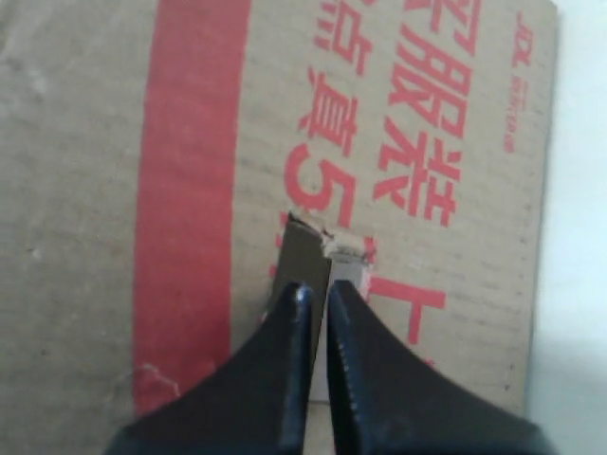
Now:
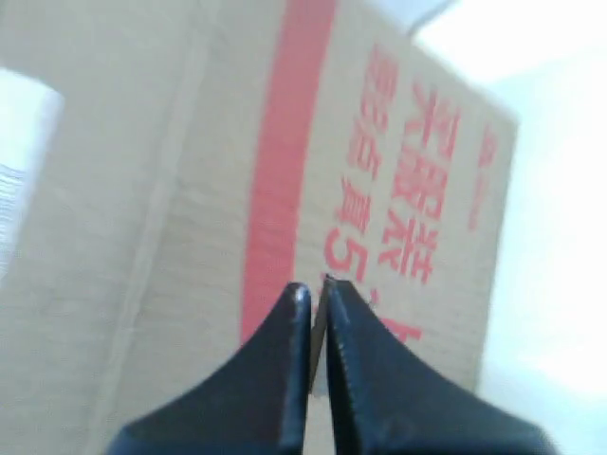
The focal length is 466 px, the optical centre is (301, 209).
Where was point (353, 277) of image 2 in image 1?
[334, 219]
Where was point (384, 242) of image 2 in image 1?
[381, 167]
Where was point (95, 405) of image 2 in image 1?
out of view
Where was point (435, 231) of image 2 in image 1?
[458, 153]
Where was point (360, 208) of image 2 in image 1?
[342, 116]
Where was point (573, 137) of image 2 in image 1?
out of view
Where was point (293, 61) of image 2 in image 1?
out of view
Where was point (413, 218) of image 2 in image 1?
[423, 134]
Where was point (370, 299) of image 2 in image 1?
[364, 250]
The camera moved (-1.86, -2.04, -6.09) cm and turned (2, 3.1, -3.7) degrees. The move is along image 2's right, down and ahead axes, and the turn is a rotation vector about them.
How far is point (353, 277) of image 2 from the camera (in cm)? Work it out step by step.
Match in image 1: (334, 219)
Lens distortion: small
With the camera's turn undone = (334, 219) rotated by (-2, -3.1, 3.7) degrees = (308, 237)
Disparity in x = 308 - 353 = -45 px
Pixels from centre = 308 - 301 = 7 px
Depth = (focal length * move right - pixels from centre * move ahead) / disparity = (466 * (-1.86) - 7 * (-6.09)) / (-45) = (-866.76 - (-42.63)) / (-45) = -824.13 / (-45) = 18.3 cm
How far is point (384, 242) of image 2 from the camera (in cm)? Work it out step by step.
Match in image 1: (381, 167)
Lens distortion: small
With the camera's turn undone = (381, 167) rotated by (-2, -3.1, 3.7) degrees = (357, 188)
Disparity in y = 188 - 242 = -54 px
Pixels from centre = 188 - 209 = -21 px
Depth = (focal length * move down - pixels from centre * move ahead) / disparity = (466 * (-2.04) - (-21) * (-6.09)) / (-54) = (-950.64 - 127.89) / (-54) = -1078.53 / (-54) = 20.0 cm
